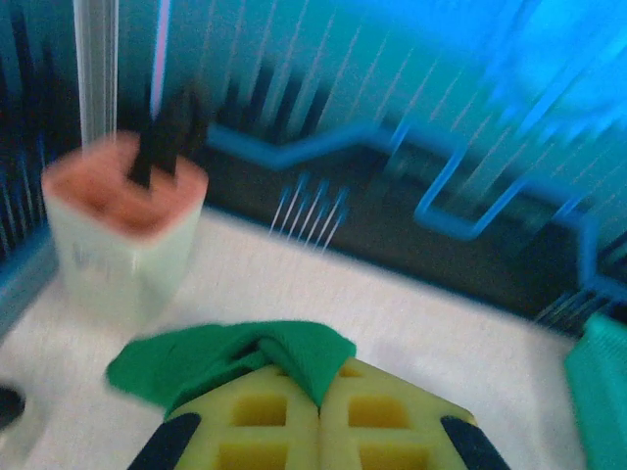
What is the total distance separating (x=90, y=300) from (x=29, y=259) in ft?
0.459

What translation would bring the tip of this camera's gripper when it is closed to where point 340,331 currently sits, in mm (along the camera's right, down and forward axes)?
(43, 126, 539)

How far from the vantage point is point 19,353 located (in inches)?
17.42

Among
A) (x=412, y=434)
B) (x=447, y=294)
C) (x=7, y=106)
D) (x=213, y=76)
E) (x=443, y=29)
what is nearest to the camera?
(x=412, y=434)

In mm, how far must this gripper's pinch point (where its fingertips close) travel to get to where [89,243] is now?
372

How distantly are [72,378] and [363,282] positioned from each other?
18.96 inches

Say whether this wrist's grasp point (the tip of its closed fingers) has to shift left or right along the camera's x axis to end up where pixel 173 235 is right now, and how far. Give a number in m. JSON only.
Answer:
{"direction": "left", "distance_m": 0.152}

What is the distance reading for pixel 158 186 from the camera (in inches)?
16.64

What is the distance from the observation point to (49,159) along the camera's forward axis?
0.536 meters

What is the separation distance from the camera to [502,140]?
1.888 feet

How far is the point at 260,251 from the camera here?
2.254 feet

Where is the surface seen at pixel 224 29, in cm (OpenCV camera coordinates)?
(-12.0, -27.6, 51.1)

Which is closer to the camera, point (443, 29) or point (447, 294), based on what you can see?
point (443, 29)

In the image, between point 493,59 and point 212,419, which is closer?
point 212,419

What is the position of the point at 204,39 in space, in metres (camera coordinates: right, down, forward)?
(-0.151, -0.269, 0.522)

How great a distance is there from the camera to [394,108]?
22.07 inches

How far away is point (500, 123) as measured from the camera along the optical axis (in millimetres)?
559

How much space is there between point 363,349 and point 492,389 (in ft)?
0.818

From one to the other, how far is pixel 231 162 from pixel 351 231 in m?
0.253

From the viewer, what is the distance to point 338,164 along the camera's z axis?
2.071ft

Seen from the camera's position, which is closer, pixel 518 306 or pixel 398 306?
pixel 398 306

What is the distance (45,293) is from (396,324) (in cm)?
54.4

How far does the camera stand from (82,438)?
0.410 metres

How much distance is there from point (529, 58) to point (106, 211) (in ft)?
1.810

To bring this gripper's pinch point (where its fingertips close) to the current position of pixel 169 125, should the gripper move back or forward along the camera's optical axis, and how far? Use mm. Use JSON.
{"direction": "forward", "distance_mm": 253}

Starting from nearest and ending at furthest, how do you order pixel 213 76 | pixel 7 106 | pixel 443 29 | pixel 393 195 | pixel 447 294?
pixel 7 106, pixel 443 29, pixel 213 76, pixel 393 195, pixel 447 294

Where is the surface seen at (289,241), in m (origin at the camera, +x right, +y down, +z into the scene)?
(-0.046, 0.013, 0.729)
